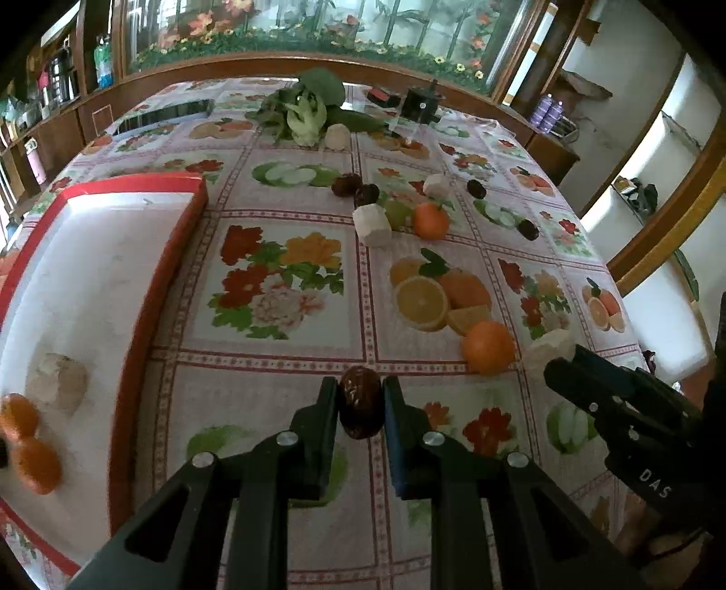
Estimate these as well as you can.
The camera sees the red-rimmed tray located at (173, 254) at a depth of 0.145 m.
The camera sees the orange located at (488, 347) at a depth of 0.163 m.
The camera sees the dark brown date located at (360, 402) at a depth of 0.107 m.
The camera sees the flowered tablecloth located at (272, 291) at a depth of 0.174 m.
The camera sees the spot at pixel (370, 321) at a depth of 0.180 m.
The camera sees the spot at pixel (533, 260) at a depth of 0.262 m.
